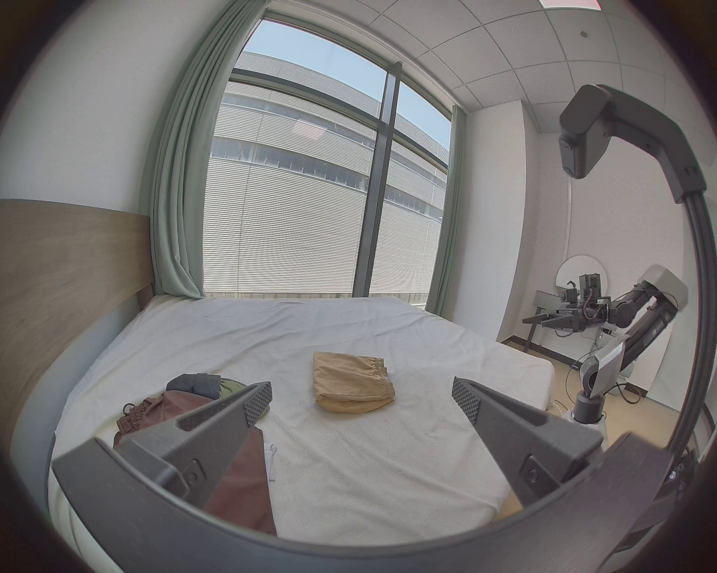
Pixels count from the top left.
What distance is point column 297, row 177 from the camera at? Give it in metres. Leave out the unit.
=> 1.306
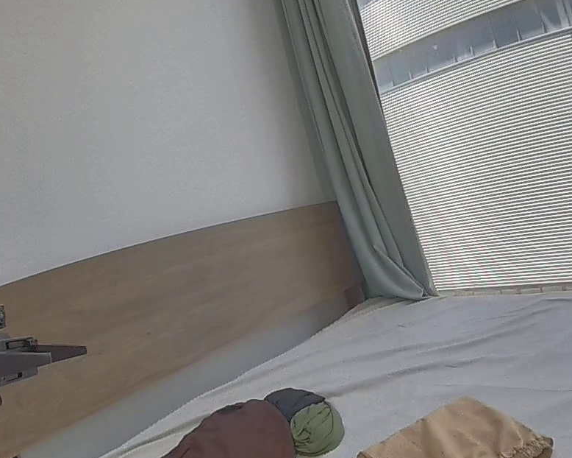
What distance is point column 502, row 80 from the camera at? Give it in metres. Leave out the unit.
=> 1.260
